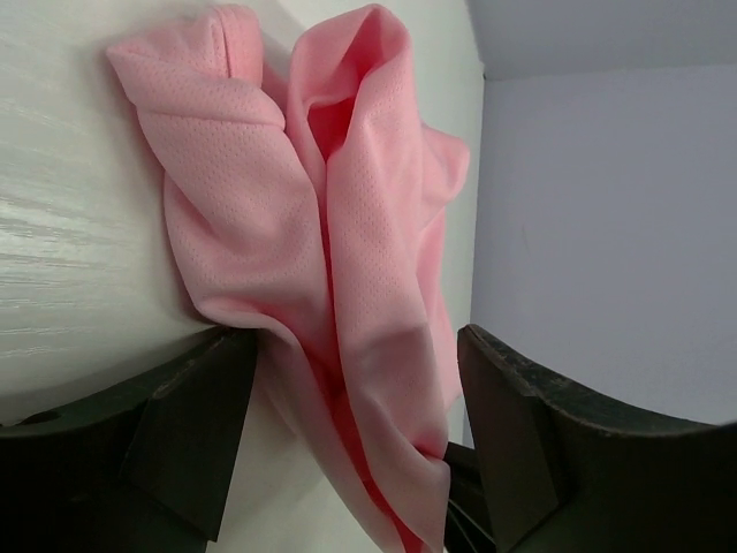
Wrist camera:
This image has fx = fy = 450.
1. How far does the camera sit from the surface at (470,346)? In centimetres, please. Tell me briefly.
The camera is 13.2 centimeters from the surface at (470,346).
2. Depth check: which is nearer the camera, the surface at (314,120) or the surface at (479,217)? Tell me briefly.
The nearer one is the surface at (314,120).
3. What's the depth to the surface at (548,83)? In centimetres, please. Tell me briefly.
73.4 centimeters.
4. From this vantage point, how far off is the surface at (496,244)? In centimetres, please. Tell me briefly.
Looks like 75.1 centimeters.
5. Determine whether the surface at (510,313) is located at a distance greater than 30 centimeters from the camera. Reply YES or NO.
YES
6. Would the surface at (279,20) be more than 10 centimeters from the camera in this shot? Reply YES or NO.
YES
